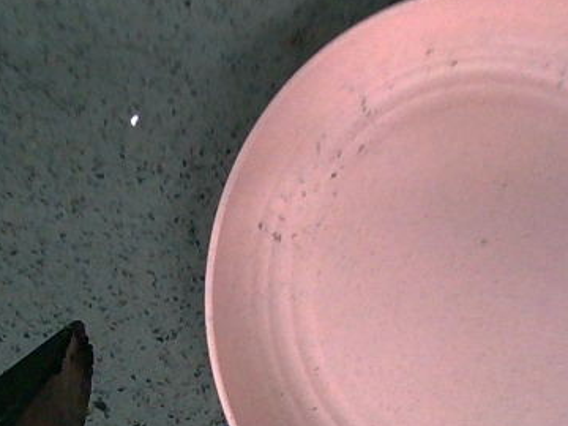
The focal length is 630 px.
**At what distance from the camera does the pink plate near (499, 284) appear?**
approx. 0.241 m

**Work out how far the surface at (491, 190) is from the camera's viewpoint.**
approx. 0.244 m

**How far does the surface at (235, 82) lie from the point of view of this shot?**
approx. 0.244 m

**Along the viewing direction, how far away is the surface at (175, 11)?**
approx. 0.244 m

